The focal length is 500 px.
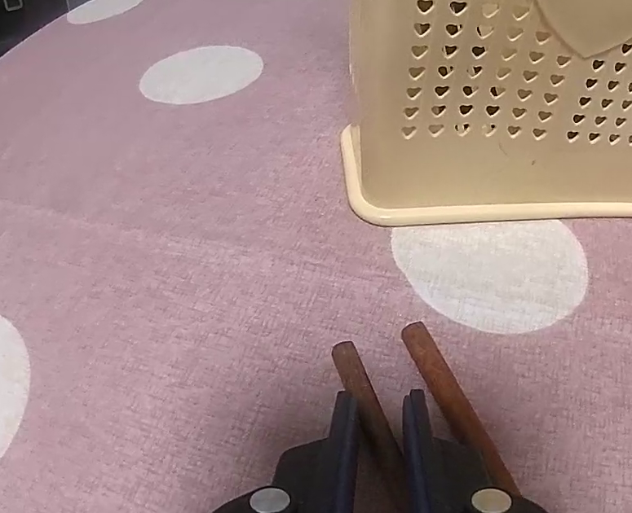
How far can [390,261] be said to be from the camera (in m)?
0.165

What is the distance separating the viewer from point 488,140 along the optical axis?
152 mm

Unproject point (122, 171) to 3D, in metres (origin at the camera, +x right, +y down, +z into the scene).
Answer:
(-0.085, -0.037, 0.205)

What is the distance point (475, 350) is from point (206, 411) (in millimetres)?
80

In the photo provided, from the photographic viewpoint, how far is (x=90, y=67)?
28.2 cm

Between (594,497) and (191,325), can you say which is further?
(191,325)

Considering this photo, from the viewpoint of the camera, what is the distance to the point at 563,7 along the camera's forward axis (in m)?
0.112

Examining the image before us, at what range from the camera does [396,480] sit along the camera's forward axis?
0.117 metres

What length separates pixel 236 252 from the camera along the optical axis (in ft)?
0.559

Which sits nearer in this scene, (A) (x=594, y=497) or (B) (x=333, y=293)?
(A) (x=594, y=497)

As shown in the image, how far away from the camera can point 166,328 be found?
0.496 feet

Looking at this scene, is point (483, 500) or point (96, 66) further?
point (96, 66)

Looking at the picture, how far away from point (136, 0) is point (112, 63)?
12.8 centimetres

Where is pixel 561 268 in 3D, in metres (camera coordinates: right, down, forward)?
(0.085, 0.004, 0.160)

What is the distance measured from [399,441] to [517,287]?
0.220 feet

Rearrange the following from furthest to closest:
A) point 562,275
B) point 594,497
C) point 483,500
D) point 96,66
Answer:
point 96,66 > point 562,275 > point 594,497 > point 483,500

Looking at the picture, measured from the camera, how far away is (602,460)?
114 mm

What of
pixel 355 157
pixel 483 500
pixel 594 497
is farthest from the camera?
pixel 355 157

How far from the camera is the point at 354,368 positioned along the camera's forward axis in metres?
0.138

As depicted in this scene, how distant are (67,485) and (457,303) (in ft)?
0.427

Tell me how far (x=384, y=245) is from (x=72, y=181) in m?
0.140

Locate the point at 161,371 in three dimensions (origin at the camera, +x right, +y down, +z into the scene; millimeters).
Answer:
(-46, 33, 141)

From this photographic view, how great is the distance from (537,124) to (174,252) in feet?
0.426
